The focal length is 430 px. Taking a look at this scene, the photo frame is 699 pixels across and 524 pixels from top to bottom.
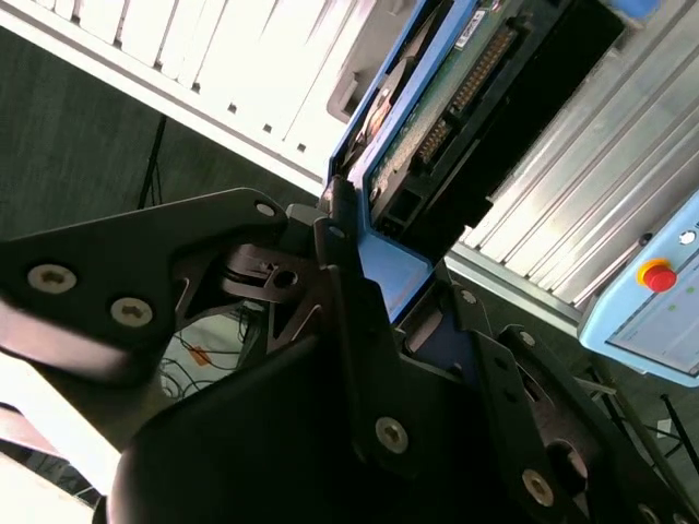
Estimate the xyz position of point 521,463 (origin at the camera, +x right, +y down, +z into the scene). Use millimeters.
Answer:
(31, 36, 75)

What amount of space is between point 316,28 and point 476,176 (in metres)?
0.34

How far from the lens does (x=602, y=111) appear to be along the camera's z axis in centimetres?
43.1

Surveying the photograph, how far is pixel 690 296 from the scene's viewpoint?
508 mm

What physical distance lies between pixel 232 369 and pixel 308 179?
48.82 inches

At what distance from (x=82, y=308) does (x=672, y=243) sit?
0.56m

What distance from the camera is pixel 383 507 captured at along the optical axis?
2.45 inches

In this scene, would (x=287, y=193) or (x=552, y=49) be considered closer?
(x=552, y=49)

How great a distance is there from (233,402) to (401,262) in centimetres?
7.9

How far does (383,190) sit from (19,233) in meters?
1.72

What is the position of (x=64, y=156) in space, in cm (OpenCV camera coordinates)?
(-85.2, -30.9, 128.8)

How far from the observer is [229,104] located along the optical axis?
1.434 ft

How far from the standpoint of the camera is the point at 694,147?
0.45 m

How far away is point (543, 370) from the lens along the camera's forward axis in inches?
4.36

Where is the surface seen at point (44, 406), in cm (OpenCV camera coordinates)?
(-4.8, 2.3, 6.8)

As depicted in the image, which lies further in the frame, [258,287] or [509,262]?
[509,262]

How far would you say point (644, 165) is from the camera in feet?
1.50

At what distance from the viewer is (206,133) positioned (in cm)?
44.9

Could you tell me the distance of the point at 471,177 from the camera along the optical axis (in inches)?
4.78

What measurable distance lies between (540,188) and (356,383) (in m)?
0.47

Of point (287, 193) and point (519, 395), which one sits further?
point (287, 193)

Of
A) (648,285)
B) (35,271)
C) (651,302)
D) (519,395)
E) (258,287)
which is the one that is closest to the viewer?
(35,271)

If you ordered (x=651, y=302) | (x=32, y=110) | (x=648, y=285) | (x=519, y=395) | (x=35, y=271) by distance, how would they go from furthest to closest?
1. (x=32, y=110)
2. (x=651, y=302)
3. (x=648, y=285)
4. (x=519, y=395)
5. (x=35, y=271)
